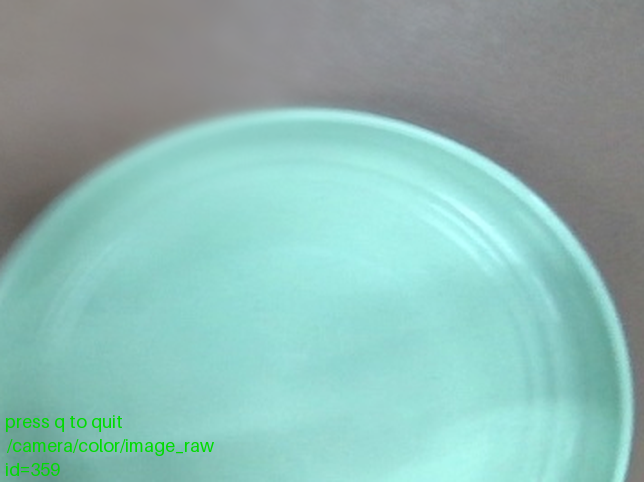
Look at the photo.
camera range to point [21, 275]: 0.19 metres
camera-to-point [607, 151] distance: 0.23 metres
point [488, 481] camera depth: 0.23 metres
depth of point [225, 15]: 0.21 metres
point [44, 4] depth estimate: 0.20 metres
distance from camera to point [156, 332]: 0.21 metres
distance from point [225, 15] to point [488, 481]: 0.17 metres
